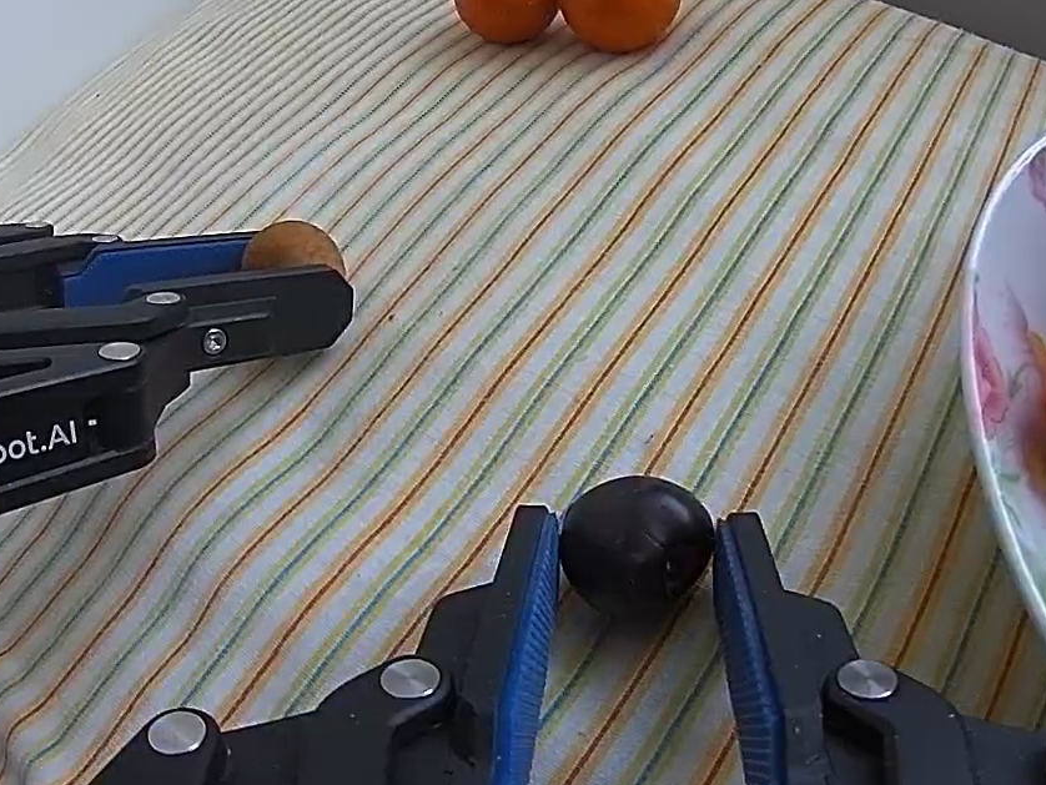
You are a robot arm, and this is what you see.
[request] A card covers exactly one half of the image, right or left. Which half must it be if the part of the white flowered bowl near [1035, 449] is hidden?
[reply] Right
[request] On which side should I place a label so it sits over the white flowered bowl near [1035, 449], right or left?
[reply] Right
